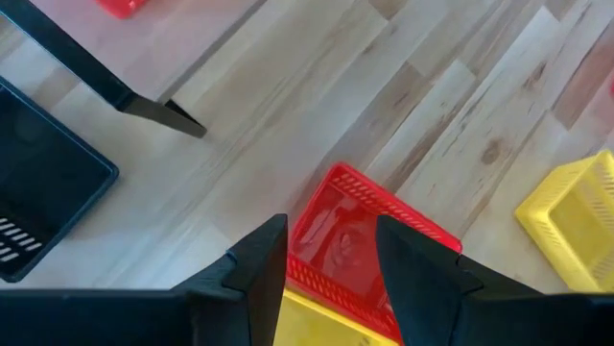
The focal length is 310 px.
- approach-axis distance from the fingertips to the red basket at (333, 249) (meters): 0.19
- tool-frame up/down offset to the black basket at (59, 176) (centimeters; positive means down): 4
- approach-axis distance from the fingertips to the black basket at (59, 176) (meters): 0.17
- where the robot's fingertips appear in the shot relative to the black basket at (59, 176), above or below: below
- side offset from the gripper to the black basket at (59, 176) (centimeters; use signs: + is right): -24
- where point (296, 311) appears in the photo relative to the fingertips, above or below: below
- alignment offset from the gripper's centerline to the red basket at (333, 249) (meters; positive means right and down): [0.01, 0.13]
